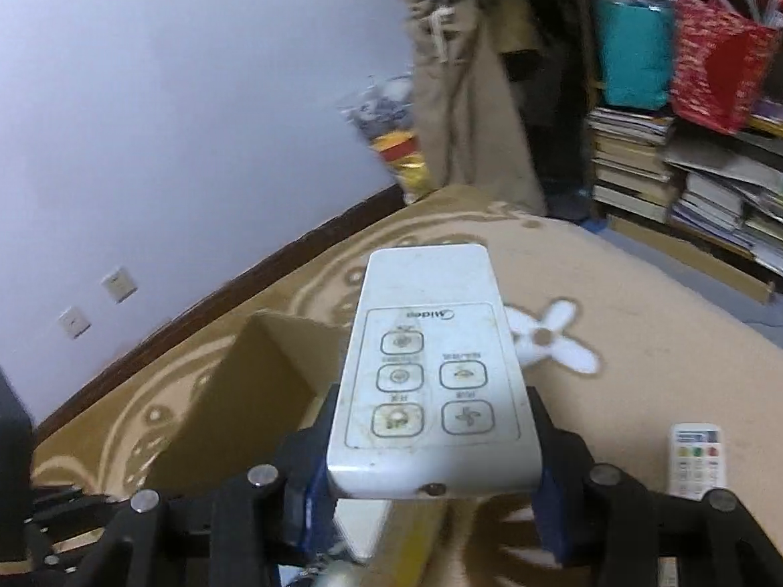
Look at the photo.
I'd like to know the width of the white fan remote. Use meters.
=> 0.049
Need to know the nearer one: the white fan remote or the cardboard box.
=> white fan remote
